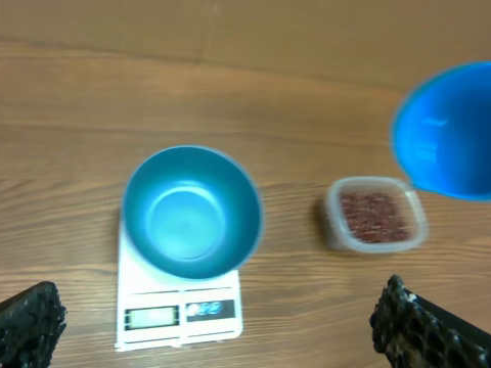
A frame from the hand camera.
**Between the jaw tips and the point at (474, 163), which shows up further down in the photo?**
In the photo, the jaw tips appear further down.

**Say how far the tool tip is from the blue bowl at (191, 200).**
Around 36.9cm, I'd say.

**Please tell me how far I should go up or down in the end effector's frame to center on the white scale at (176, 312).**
25.1cm down in the tool frame.

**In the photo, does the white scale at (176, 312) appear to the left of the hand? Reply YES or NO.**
YES

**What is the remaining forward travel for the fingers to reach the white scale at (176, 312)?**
That'd be 22.9cm.

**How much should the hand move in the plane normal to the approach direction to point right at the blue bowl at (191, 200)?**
You'd move 4.8cm left and 15.1cm down.

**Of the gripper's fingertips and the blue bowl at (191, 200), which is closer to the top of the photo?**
The blue bowl at (191, 200) is nearer the top of the photo than the gripper's fingertips.

